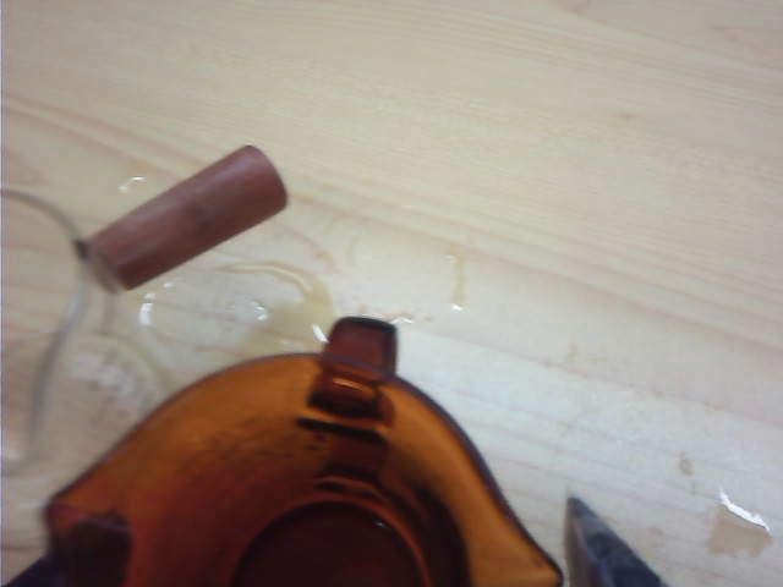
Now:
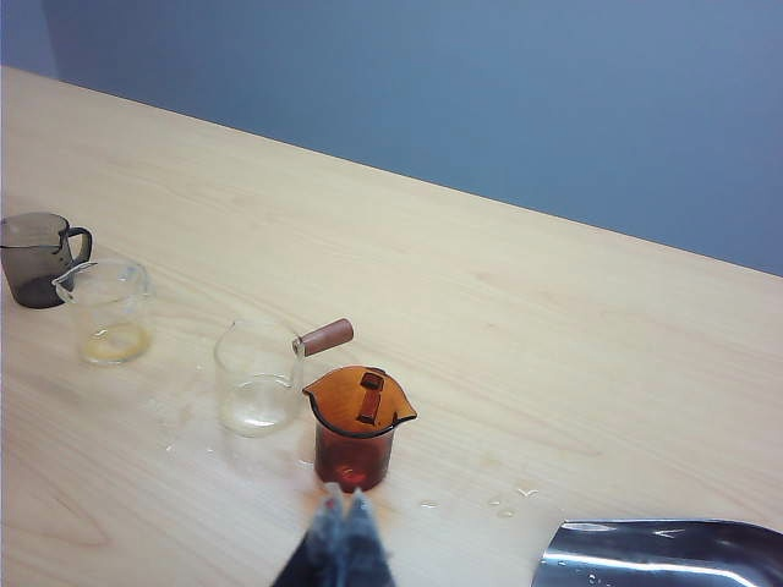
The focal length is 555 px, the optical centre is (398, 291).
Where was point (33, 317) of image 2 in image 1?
out of view
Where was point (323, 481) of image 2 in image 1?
out of view
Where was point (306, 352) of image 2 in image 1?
[127, 276]
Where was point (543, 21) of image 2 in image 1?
out of view
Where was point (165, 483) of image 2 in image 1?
out of view
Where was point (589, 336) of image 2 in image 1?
out of view
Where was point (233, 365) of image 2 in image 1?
out of view
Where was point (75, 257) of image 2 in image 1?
out of view
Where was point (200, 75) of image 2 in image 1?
out of view
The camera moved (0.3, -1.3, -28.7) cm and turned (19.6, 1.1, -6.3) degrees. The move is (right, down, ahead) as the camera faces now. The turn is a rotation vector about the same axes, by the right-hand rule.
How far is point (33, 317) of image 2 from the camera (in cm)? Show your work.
Same point in image 1: out of view, so can't triangulate
Depth ≈ 45.6 cm
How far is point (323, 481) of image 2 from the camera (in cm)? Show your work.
Same point in image 1: out of view, so can't triangulate
Depth ≈ 36.2 cm
